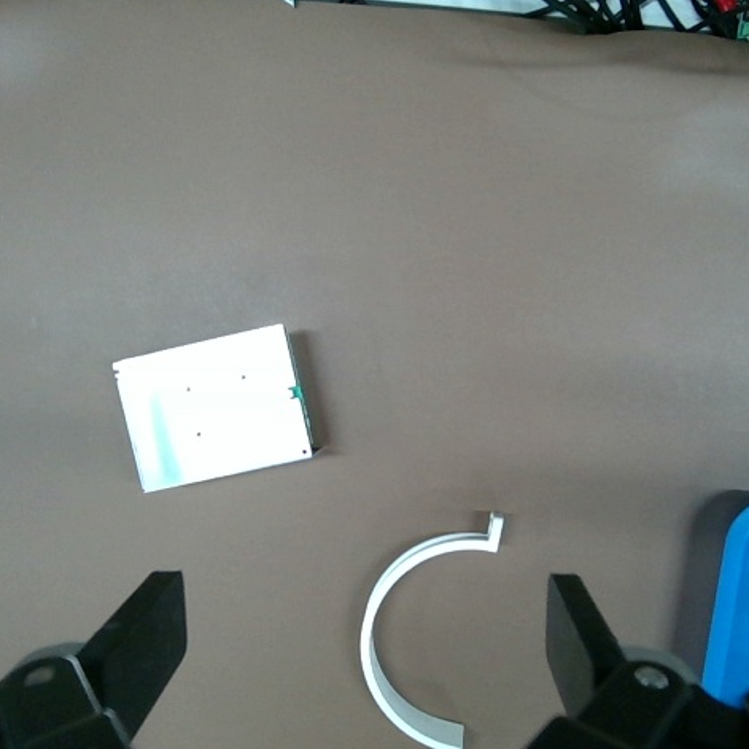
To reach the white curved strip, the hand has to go right.
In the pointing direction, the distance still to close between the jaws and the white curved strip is 29 centimeters.
